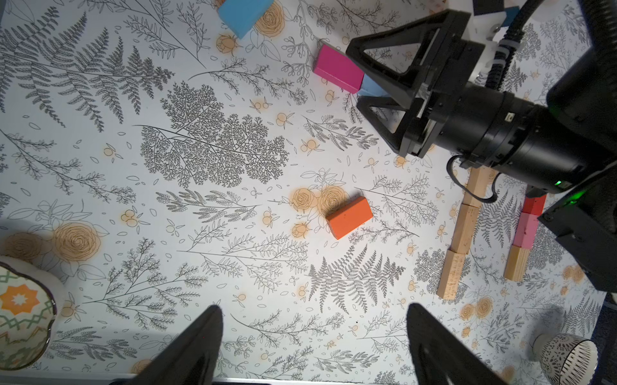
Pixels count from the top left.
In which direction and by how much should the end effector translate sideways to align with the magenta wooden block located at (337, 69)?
My estimate is 3.2 cm to the right.
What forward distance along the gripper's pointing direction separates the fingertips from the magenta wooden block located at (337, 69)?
Approx. 23.2 cm.
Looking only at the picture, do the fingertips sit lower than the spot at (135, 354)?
No.
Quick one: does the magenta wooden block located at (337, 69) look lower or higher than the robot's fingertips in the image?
The magenta wooden block located at (337, 69) is higher in the image.
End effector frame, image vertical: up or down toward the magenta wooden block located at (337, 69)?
Move up in the image.
